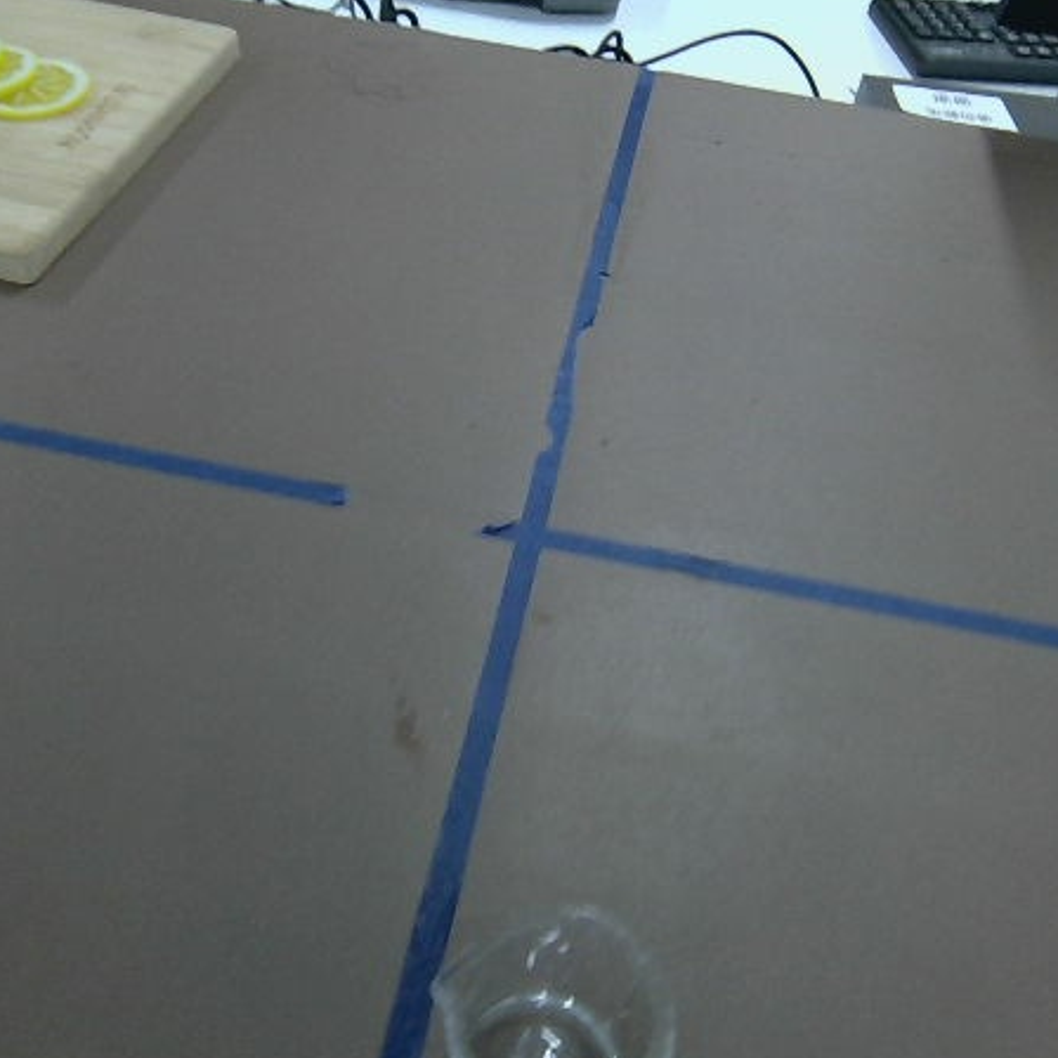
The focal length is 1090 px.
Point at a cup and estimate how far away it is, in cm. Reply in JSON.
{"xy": [558, 1019], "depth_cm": 29.4}
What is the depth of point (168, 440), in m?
0.424
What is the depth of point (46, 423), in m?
0.423
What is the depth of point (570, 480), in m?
0.430
